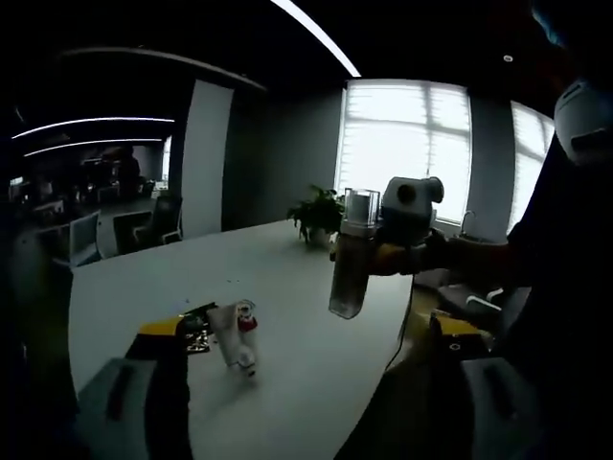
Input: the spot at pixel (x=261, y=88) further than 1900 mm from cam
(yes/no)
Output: yes
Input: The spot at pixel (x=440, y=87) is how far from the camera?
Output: It's roughly 167.8 cm from the lens.
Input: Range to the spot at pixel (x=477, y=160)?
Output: The spot at pixel (x=477, y=160) sits about 164.3 cm away.
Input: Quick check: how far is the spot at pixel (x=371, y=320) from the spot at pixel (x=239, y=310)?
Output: Approximately 42.4 cm.
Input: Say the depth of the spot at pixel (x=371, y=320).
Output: Close to 57.9 cm.
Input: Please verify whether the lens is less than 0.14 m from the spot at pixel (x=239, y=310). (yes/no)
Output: no
